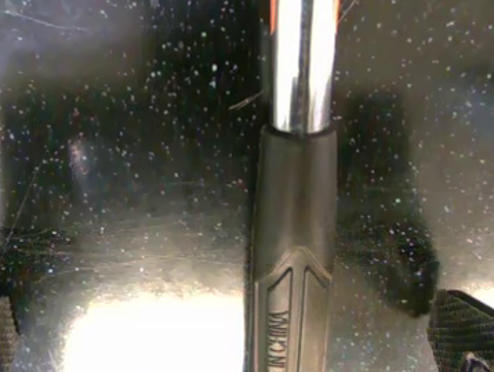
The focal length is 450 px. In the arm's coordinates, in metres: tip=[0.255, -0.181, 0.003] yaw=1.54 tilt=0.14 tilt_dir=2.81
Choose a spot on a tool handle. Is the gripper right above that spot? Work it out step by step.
Tool handle: pixel (287, 268)
Spot straight below the gripper: (223, 299)
Gap right in the image ~ 0.012 m
Gap up in the image ~ 0.015 m
Image right, in the arm's axes = (cos(yaw), sin(yaw)) = (cos(1.54), sin(1.54)) = (0.031, 1.000)
Image up, in the arm's axes = (-sin(yaw), cos(yaw)) = (-1.000, 0.031)
Move = gap right * image right + gap up * image up = 0.012 * (0.031, 1.000) + 0.015 * (-1.000, 0.031) = (-0.015, 0.012) m
Target = tip + move = (0.255, -0.181) + (-0.015, 0.012) = (0.240, -0.169) m
Distance to move = sqrt((-0.015)**2 + 0.012**2) = 0.019 m
Lined up (within 0.02 m)? 0.019 < 0.02, so yes
